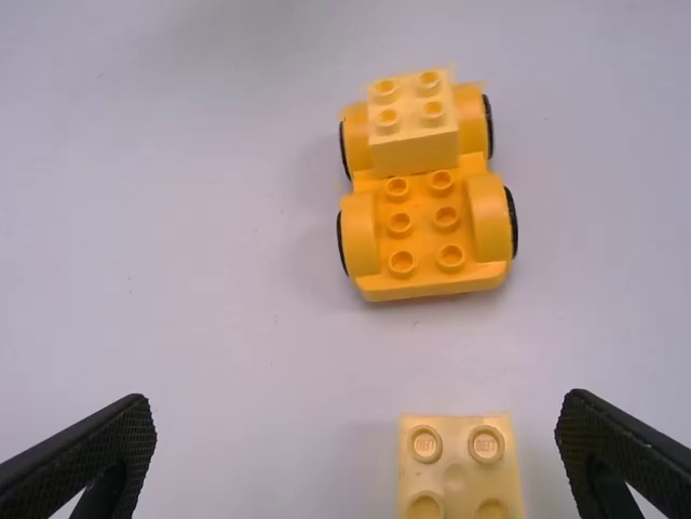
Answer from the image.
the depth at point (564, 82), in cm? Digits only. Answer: 20
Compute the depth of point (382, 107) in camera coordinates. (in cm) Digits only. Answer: 16
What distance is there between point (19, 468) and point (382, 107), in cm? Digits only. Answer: 15
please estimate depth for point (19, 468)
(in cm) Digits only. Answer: 6
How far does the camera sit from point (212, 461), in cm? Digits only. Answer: 15
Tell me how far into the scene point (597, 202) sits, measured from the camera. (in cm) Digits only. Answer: 16
